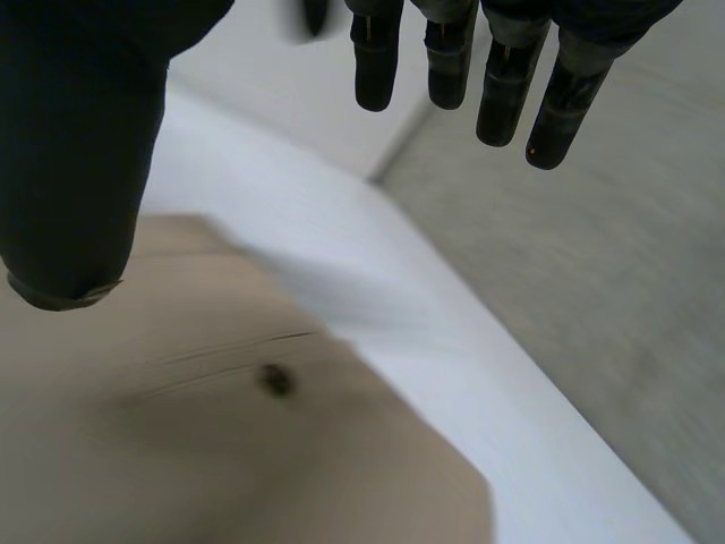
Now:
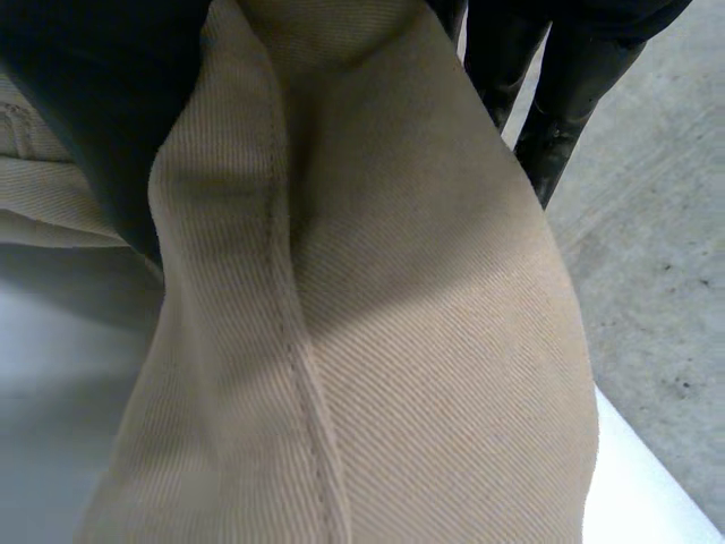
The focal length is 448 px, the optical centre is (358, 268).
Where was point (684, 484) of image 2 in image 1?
out of view
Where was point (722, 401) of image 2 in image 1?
out of view
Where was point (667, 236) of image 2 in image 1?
[720, 348]
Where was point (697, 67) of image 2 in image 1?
[723, 182]
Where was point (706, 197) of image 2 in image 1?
out of view
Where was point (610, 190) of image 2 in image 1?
[652, 301]
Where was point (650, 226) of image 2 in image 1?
[700, 337]
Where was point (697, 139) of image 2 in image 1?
out of view
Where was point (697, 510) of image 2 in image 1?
out of view
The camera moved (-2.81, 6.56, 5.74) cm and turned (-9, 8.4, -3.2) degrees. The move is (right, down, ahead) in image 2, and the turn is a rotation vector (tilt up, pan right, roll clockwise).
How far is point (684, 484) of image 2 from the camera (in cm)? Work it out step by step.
In image 1: out of view, so can't triangulate
Depth by eye ≈ 49.4 cm
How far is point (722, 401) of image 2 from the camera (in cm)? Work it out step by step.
In image 1: out of view, so can't triangulate
Depth by eye ≈ 48.1 cm
